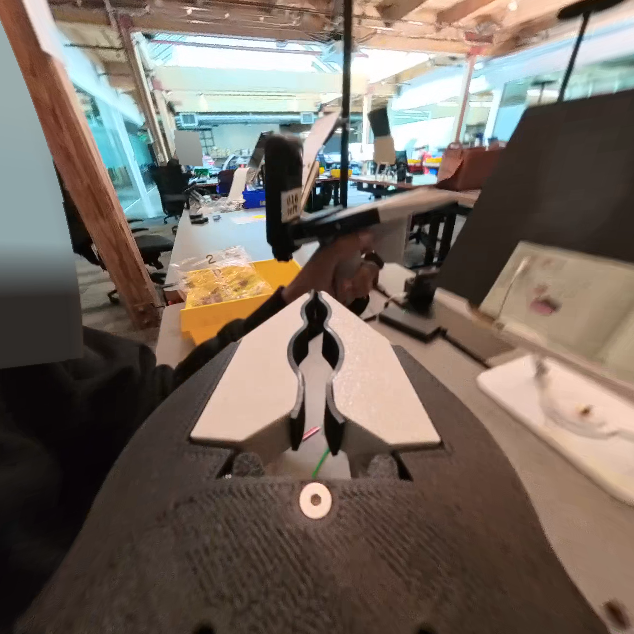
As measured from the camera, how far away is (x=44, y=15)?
1236 mm

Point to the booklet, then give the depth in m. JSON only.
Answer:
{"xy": [548, 295], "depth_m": 0.334}

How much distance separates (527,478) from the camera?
32.6 centimetres

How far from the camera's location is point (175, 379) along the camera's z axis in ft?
1.270

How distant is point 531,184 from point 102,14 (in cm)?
673.2

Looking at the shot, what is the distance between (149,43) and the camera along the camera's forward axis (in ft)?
15.938

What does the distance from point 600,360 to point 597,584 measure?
21.0 cm

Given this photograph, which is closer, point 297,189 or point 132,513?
point 132,513

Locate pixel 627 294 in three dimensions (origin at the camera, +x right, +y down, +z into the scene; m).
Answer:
(0.326, -0.023, 0.279)

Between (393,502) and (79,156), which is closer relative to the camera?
(393,502)

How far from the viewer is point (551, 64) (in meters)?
4.545

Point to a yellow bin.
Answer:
(236, 291)

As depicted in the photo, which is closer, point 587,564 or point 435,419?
point 435,419

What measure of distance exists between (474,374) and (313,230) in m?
0.410

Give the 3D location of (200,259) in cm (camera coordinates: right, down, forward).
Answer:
(-29.5, -14.6, 67.2)

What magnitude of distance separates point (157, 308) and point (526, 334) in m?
2.142

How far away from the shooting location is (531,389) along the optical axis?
17.23 inches

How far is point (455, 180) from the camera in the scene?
6.766ft

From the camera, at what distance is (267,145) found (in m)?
0.254

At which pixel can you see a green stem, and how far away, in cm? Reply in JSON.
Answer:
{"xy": [321, 461], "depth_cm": 35.4}

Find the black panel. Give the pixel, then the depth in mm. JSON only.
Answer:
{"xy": [566, 188], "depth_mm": 333}
